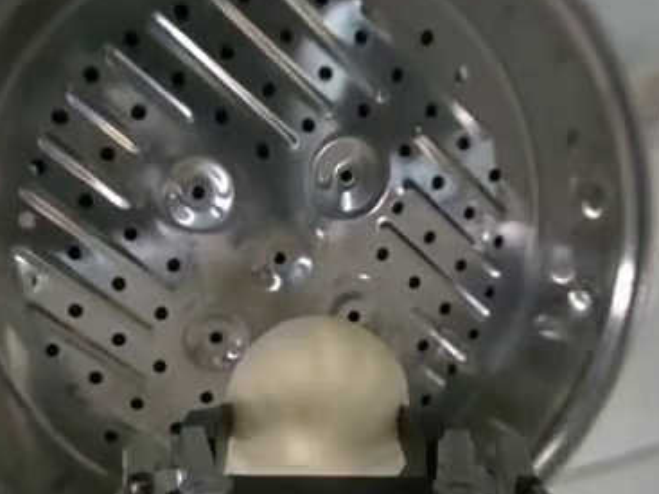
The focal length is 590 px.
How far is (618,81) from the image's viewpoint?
0.24 meters

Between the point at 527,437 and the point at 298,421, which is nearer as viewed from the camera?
the point at 298,421

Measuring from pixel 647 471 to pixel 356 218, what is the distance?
16.23 inches

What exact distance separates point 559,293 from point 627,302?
30 millimetres

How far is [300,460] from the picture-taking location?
23.4 cm

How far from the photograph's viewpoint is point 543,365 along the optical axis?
29.2cm

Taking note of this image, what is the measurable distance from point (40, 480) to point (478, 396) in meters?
0.21

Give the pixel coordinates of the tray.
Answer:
(245, 182)

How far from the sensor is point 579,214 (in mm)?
280

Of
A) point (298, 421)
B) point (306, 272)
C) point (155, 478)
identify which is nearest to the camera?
point (155, 478)

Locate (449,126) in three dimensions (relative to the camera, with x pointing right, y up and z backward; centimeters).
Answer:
(5.4, 5.4, -27.9)

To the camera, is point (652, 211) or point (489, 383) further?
point (489, 383)

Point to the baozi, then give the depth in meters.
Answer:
[322,396], 0.239 meters

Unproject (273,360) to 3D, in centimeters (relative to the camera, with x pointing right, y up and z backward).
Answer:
(-2.3, -4.7, -24.1)

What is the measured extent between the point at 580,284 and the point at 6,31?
0.847 ft

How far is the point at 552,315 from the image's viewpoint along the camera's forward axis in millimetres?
294

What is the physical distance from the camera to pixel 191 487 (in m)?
0.14

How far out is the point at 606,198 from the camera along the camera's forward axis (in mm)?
268

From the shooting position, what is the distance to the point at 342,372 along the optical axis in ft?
0.79
